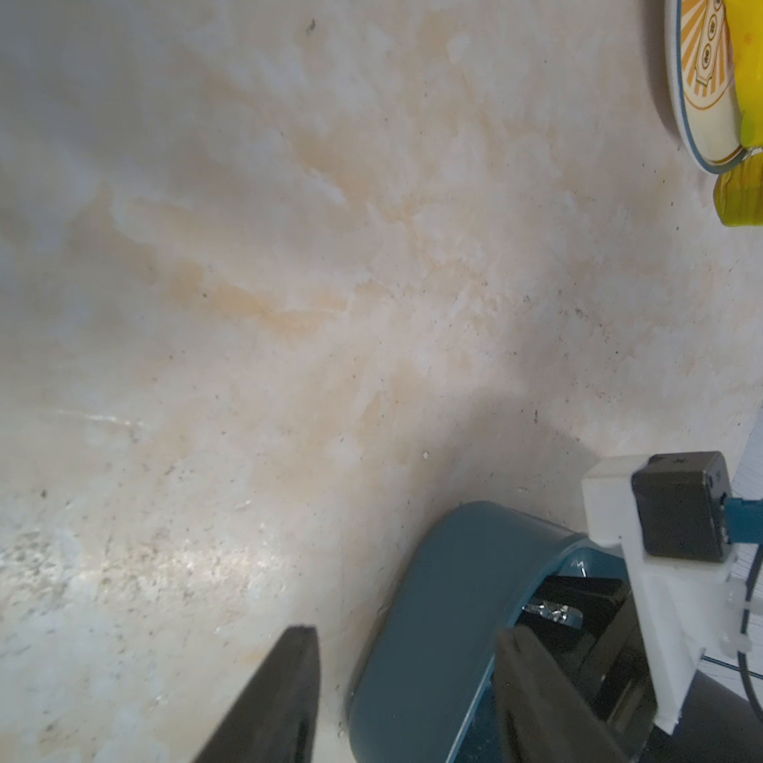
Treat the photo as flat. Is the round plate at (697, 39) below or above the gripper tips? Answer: Above
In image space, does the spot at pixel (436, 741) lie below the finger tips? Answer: Yes
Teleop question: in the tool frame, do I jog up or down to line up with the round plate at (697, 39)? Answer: Up
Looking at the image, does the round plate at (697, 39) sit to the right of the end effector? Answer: Yes
